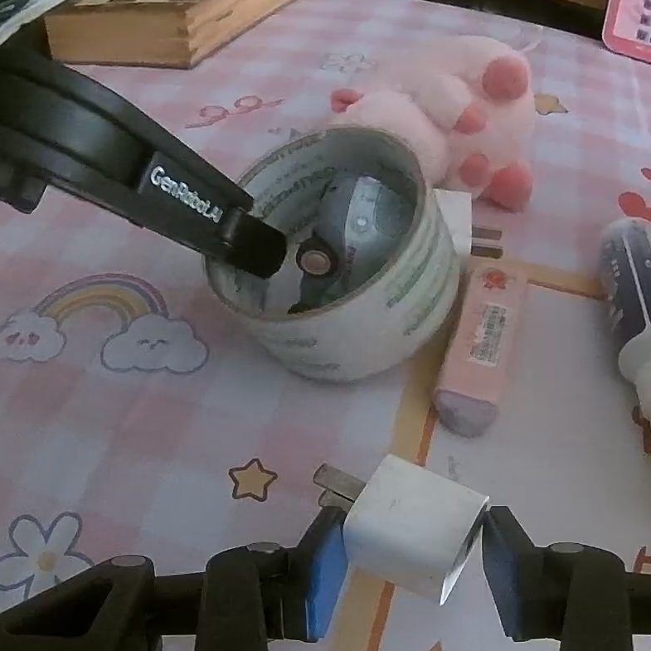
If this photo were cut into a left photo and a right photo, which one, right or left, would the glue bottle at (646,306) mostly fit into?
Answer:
right
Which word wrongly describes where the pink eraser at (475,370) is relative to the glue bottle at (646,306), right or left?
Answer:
right
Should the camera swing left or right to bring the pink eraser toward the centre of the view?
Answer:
right
